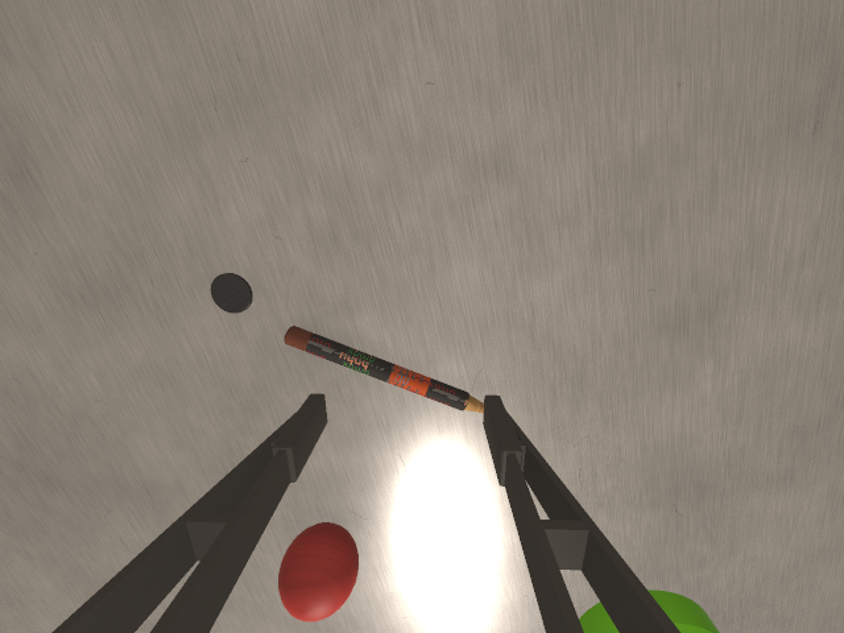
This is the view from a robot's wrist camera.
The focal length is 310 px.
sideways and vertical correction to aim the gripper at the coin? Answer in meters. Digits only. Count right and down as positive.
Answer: (-0.087, -0.037)
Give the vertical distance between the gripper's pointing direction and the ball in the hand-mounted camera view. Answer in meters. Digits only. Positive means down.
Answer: 0.100
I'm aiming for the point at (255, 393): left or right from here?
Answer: left
